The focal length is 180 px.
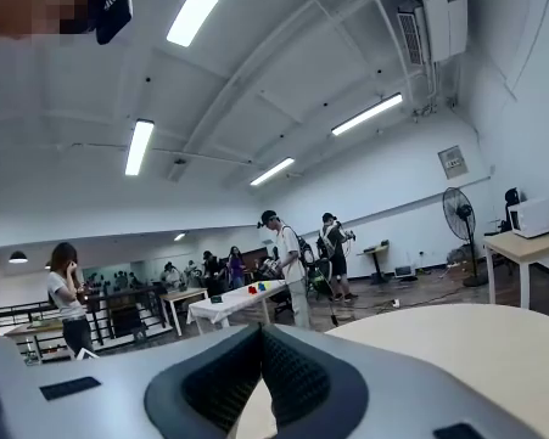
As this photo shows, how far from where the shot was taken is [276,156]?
505.5 centimetres

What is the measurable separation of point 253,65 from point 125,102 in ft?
7.27

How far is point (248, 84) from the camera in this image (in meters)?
2.60

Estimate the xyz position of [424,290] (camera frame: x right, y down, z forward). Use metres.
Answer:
(2.814, 1.242, 2.777)

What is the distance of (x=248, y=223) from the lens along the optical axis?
6444 millimetres

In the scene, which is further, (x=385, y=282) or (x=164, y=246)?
(x=164, y=246)

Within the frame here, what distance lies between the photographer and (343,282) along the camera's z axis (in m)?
3.58

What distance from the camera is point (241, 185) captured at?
6.61 metres

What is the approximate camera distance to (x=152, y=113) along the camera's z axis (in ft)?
8.93

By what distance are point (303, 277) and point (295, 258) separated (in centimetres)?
28.7

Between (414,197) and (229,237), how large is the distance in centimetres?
652.1

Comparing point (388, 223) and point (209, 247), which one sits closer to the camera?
point (388, 223)

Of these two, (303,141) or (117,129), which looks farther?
(303,141)

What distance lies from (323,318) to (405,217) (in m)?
3.23

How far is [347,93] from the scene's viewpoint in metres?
3.26

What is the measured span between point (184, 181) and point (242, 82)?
11.202ft

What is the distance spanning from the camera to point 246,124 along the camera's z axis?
12.253 feet

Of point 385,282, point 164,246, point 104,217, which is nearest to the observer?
point 104,217

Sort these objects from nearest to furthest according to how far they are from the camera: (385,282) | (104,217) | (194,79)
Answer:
(194,79), (104,217), (385,282)

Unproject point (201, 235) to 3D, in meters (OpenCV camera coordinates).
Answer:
(-3.037, 0.640, 7.208)

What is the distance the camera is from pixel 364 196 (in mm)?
4763

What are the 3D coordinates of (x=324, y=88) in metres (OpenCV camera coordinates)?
(0.986, -2.519, 3.115)

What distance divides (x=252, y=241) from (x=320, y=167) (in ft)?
13.05
